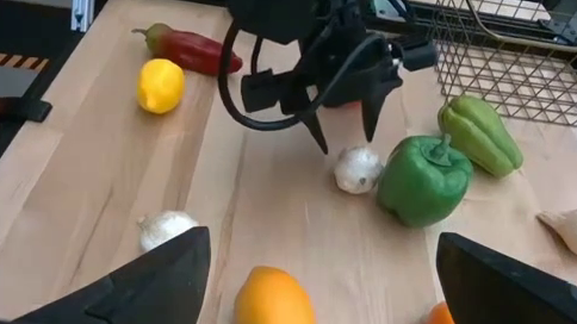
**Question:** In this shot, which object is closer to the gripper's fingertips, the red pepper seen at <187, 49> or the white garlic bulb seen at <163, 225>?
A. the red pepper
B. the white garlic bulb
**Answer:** B.

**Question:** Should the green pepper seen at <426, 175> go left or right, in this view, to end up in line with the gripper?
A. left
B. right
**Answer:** A.

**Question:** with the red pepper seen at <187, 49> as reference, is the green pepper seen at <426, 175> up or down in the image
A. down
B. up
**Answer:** A.

